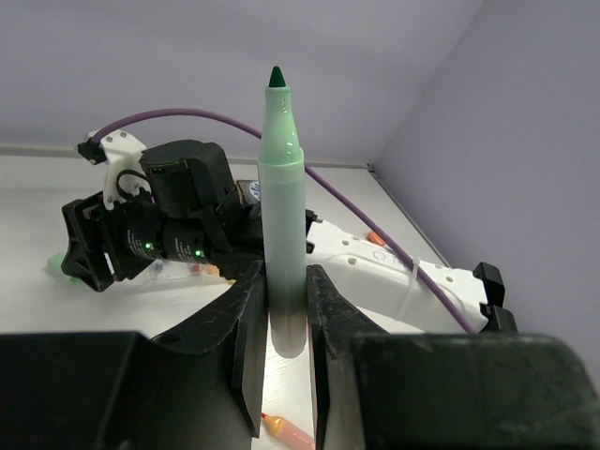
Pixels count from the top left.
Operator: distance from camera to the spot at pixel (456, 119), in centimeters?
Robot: 90.2 cm
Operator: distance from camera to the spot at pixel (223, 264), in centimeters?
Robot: 32.5 cm
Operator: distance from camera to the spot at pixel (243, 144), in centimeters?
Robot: 82.2 cm
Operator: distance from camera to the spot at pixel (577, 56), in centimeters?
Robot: 69.6 cm
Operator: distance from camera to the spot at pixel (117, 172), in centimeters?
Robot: 35.4 cm
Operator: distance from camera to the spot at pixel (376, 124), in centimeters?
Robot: 98.4 cm
